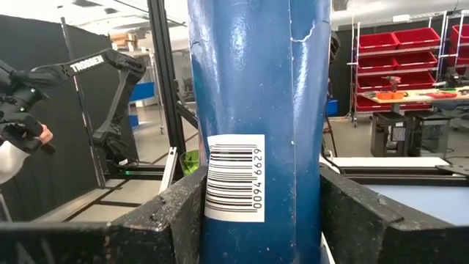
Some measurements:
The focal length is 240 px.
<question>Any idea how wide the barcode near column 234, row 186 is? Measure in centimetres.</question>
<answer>2.1 centimetres.</answer>
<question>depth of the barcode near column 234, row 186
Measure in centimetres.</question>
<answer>8.2 centimetres.</answer>
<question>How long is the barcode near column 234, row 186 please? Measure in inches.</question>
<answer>1.2 inches.</answer>
